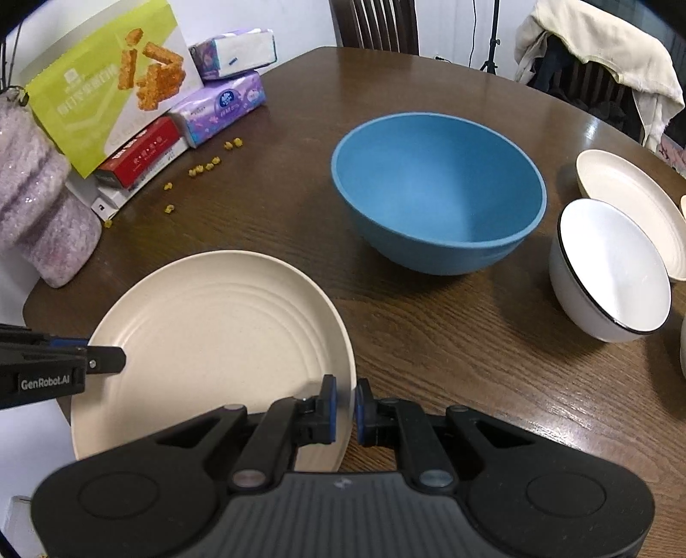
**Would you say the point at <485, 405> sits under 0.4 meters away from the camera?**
yep

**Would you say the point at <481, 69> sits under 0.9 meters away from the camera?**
nope

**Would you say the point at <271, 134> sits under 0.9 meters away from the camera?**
yep

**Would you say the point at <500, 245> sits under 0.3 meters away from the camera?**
yep

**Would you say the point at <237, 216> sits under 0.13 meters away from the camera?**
nope

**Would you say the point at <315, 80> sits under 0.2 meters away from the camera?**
nope

